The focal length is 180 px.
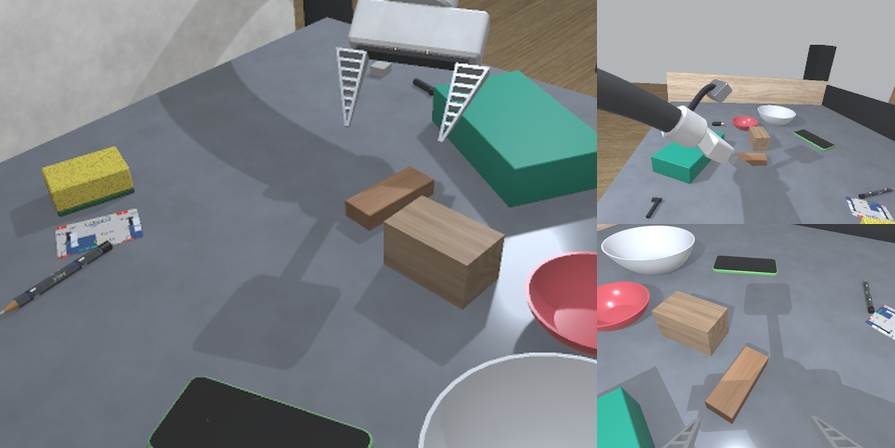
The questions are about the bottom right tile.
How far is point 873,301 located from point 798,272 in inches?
6.73

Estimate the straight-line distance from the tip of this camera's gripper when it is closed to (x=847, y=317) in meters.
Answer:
0.271

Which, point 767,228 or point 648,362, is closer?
point 648,362

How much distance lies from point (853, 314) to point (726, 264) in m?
0.295

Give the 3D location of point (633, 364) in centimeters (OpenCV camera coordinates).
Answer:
(-15.4, 3.9, 24.5)

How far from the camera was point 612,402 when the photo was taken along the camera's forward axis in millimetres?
164

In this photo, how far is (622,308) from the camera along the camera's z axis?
31.3 cm

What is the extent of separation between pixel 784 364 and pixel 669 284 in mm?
288

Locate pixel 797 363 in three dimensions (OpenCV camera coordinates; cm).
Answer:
(7.5, 3.9, 25.9)

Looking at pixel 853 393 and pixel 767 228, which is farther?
pixel 767 228

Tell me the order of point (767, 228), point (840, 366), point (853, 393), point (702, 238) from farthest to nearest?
point (767, 228) → point (702, 238) → point (840, 366) → point (853, 393)

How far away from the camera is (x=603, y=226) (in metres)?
0.553

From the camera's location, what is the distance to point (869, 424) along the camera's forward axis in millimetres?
207

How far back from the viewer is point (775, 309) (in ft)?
1.108

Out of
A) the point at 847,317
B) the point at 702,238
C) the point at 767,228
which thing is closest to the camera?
the point at 847,317

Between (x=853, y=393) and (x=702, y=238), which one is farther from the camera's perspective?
(x=702, y=238)

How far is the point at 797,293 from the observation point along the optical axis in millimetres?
375

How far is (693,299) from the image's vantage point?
0.871ft

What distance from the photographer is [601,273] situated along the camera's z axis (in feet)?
1.275

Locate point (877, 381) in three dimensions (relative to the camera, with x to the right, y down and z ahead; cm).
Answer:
(18.1, 6.3, 24.5)

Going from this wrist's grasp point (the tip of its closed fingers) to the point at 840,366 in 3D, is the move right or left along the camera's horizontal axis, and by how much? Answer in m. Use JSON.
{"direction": "right", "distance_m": 0.129}

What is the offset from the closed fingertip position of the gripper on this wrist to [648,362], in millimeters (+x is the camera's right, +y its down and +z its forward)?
(-144, -37, 90)

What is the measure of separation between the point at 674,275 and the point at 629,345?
0.200 meters

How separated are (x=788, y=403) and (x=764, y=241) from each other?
0.504 meters

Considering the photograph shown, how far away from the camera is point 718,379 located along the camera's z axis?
0.774 feet

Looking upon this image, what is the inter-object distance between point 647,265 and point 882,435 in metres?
0.438
